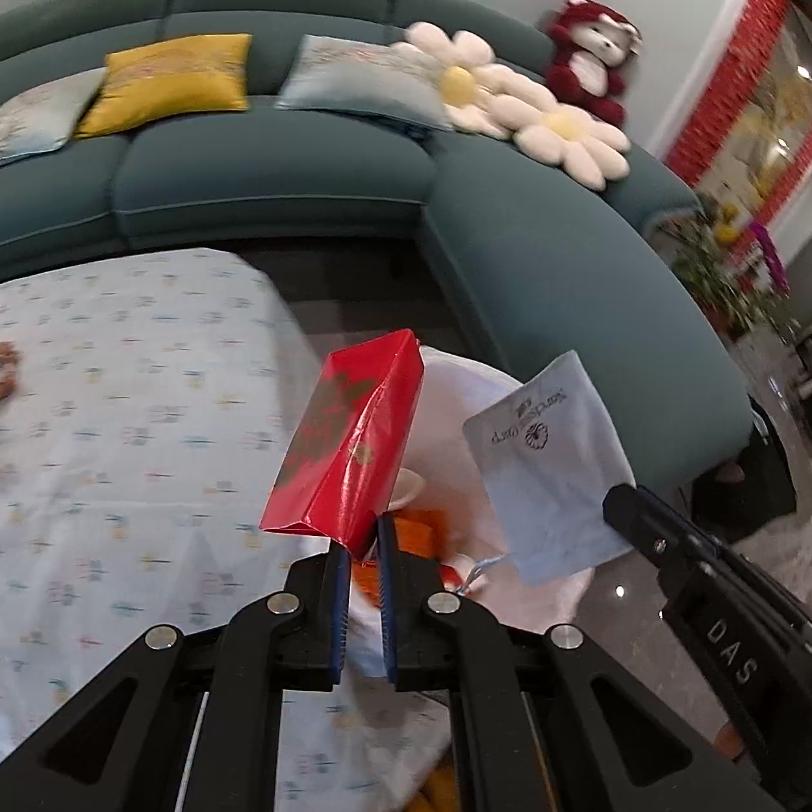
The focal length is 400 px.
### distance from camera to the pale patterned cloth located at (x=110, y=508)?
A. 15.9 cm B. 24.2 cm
B

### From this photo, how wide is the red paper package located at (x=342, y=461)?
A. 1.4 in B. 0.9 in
A

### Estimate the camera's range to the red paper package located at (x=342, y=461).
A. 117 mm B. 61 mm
A

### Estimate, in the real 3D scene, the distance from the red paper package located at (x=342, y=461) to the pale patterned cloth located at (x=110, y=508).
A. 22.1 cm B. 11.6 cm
A

